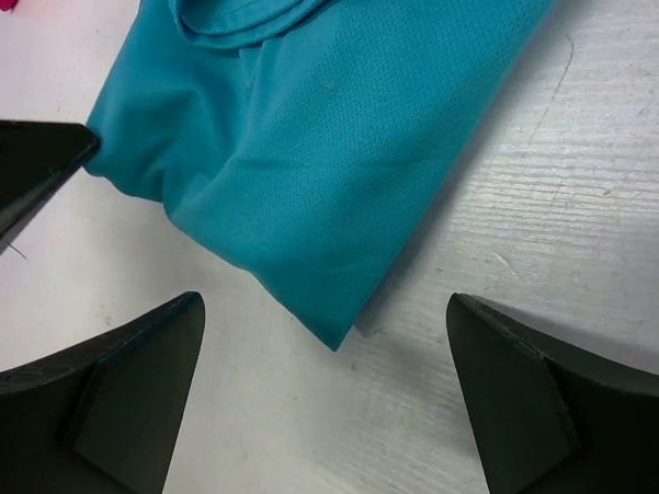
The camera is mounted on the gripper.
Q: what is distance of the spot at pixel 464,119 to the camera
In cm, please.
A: Looking through the camera, the spot at pixel 464,119 is about 13.4 cm away.
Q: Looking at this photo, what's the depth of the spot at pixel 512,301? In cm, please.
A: The estimated depth of the spot at pixel 512,301 from the camera is 14.1 cm.
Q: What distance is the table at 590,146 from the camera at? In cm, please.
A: The depth of the table at 590,146 is 12.8 cm.
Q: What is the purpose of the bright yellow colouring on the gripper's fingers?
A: The gripper's fingers are not bright yellow; they are black.
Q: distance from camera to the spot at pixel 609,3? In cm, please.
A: The estimated depth of the spot at pixel 609,3 from the camera is 12.4 cm.
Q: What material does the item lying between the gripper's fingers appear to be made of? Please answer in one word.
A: Fabric
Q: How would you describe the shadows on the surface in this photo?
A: Soft and diffuse
